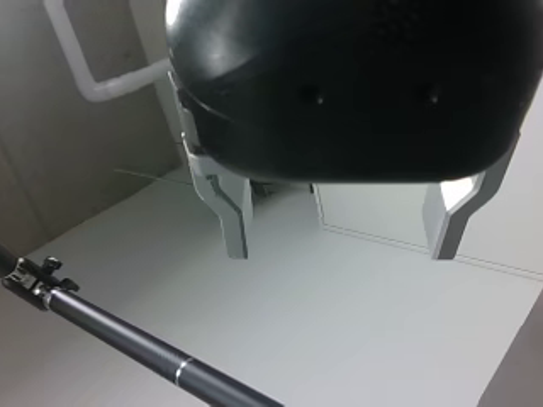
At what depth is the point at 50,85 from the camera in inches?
89.11

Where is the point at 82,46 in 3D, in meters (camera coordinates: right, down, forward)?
(-0.820, -0.682, 2.326)

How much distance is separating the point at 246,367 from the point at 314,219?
741 mm

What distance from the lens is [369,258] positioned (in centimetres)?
169.9

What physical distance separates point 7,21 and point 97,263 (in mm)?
1004

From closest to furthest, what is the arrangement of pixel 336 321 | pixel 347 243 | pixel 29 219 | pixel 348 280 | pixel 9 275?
pixel 9 275 < pixel 336 321 < pixel 348 280 < pixel 347 243 < pixel 29 219

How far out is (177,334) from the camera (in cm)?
158.7

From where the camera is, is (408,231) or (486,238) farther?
(408,231)

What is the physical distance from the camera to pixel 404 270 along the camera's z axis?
5.273 ft

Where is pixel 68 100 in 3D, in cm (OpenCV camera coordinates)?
(-88.5, -44.8, 233.9)

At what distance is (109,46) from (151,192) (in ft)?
2.275

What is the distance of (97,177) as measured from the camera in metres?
2.493

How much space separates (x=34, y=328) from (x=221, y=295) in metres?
0.648

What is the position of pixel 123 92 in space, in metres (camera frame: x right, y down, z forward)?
(-0.463, -0.347, 1.661)

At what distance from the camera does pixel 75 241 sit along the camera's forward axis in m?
2.287

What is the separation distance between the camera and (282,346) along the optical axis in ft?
4.725

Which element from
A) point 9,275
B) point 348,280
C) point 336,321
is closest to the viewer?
point 9,275

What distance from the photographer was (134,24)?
8.205 feet

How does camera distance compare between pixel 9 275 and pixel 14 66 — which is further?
pixel 14 66

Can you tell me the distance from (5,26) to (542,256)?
2.084 metres

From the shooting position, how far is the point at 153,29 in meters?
2.447

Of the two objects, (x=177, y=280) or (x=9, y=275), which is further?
(x=177, y=280)

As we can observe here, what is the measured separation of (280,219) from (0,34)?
129.7 cm
